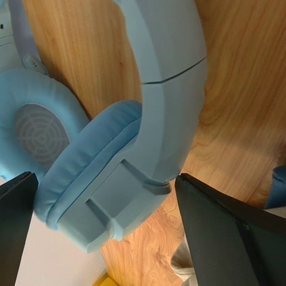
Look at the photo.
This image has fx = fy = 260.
Prompt: In which direction and by how much should the end effector translate sideways to align with the light blue headphones at x=118, y=161? Answer in centimeters.
Response: 0.6 cm right, roughly.

